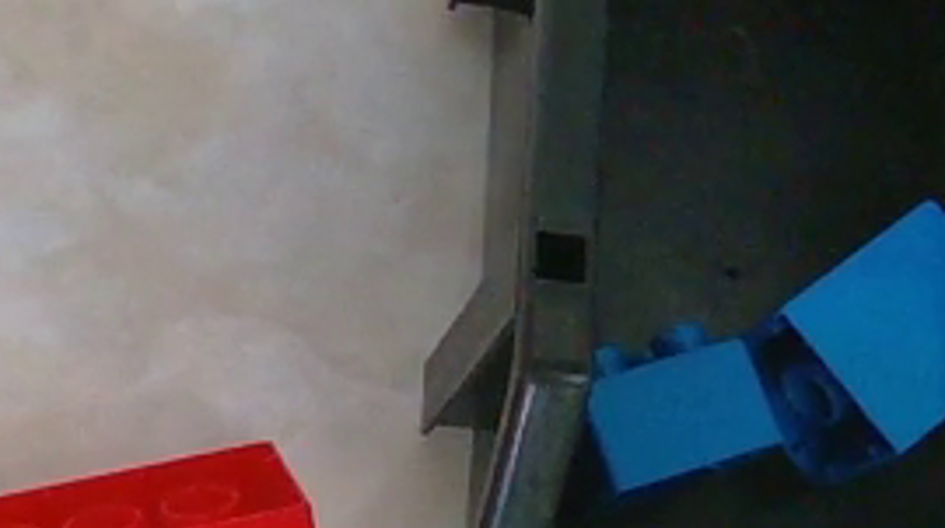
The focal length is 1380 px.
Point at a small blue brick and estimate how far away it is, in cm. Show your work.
Position in the image: (677, 414)
Opposite edges: (657, 345), (699, 471)
Size in pixels = √((699 - 657)² + (471 - 345)²) = 133 px
True size ≈ 2.2 cm
Distance = focal length × true size / size in pixels = 1380 × 2.2 / 133 = 22.8 cm
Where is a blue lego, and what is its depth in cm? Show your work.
Position in the image: (911, 326)
Opposite edges: (829, 274), (944, 420)
Size in pixels = √((944 - 829)² + (420 - 274)²) = 186 px
True size ≈ 3.1 cm
Distance = focal length × true size / size in pixels = 1380 × 3.1 / 186 = 23.0 cm
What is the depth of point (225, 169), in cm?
27.0
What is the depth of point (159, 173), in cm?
26.8
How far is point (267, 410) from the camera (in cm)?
25.6
